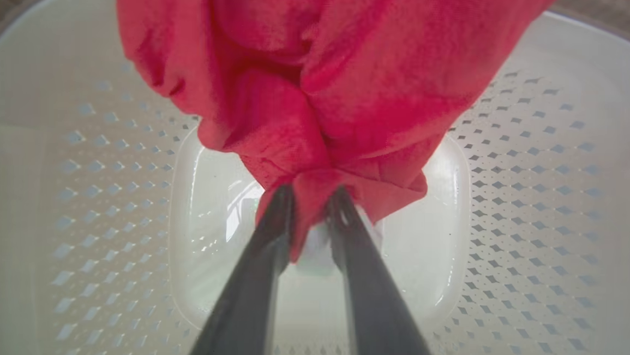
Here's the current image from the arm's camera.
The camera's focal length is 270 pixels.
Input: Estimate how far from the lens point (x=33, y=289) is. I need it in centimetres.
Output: 10.8 cm.
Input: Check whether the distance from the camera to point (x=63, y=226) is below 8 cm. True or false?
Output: False.
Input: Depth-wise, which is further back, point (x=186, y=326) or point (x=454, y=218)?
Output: Point (x=454, y=218).
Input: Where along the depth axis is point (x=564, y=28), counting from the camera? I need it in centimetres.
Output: 10.1 cm.
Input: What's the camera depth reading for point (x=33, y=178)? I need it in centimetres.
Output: 10.5 cm.
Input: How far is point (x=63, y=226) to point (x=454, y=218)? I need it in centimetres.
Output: 28.4 cm.
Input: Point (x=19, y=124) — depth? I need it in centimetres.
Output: 9.5 cm.
